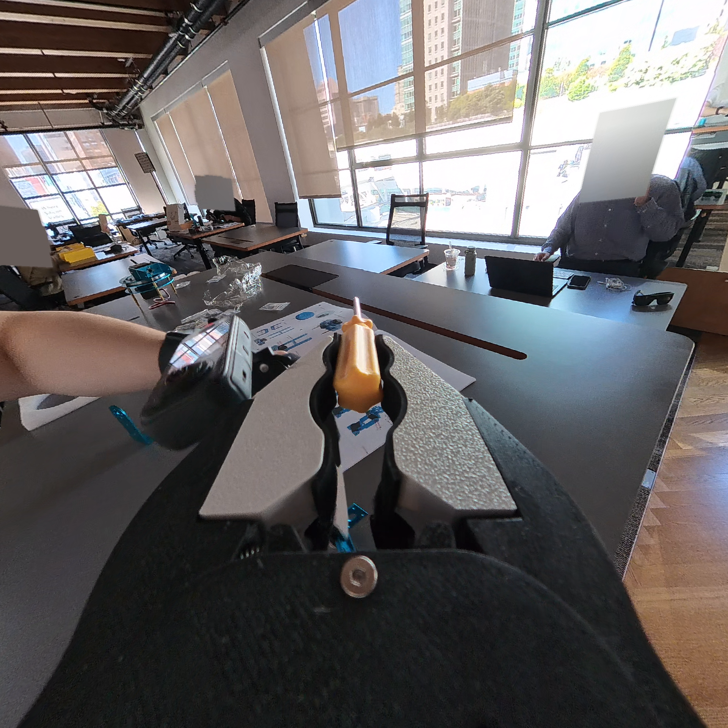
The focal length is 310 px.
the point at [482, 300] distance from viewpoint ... 59.7 centimetres
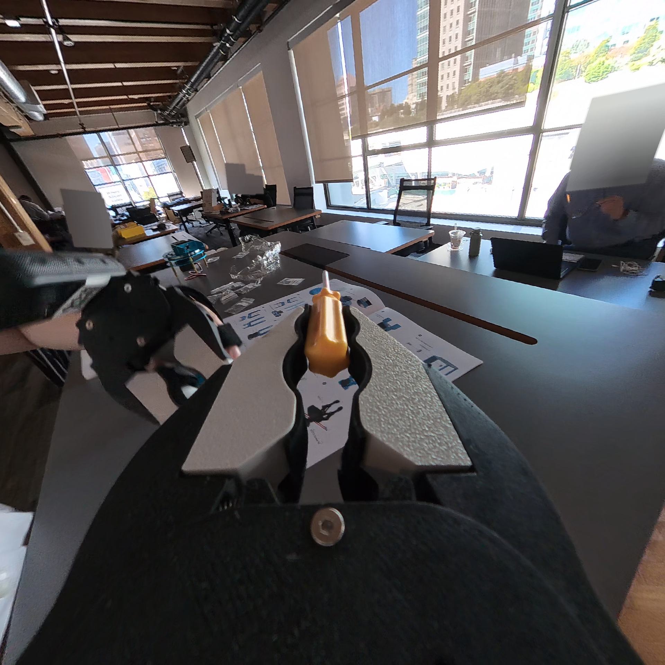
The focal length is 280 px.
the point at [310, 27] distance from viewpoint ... 383.8 centimetres
